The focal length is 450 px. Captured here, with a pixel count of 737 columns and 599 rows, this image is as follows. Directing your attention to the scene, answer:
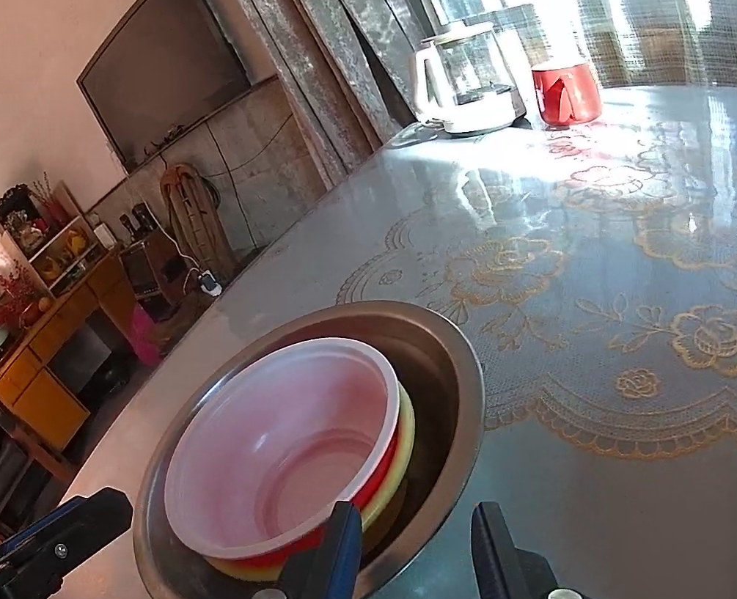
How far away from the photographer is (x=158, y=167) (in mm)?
1872

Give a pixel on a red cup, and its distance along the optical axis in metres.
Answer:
(565, 91), 0.500 metres

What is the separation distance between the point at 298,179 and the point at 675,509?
1599 mm

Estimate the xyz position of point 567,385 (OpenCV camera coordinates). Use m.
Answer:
(0.098, 0.040, 0.203)

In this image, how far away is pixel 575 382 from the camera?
0.664 ft

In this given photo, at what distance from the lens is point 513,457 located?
0.600ft

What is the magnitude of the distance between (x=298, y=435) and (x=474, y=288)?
0.162 meters

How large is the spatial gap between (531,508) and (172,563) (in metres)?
0.153

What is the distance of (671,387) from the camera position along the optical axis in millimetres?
173

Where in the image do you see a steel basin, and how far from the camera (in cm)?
(463, 388), 15.7 cm

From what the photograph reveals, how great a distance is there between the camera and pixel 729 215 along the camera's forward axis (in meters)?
0.258

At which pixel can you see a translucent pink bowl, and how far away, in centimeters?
(294,439), 20.6 centimeters

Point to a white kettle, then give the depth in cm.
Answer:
(470, 80), 61.2 cm

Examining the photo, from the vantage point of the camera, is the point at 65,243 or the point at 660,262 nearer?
the point at 660,262

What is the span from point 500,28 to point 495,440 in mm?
1040

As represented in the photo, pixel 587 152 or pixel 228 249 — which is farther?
pixel 228 249

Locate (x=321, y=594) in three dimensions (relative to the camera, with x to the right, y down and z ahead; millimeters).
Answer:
(-10, 53, 70)

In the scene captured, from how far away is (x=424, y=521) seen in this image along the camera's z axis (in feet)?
0.392

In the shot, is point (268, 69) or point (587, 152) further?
point (268, 69)

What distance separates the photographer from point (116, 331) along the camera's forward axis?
103.56 inches

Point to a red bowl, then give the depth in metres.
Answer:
(383, 467), 0.140 metres

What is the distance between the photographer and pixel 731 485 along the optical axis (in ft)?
0.400
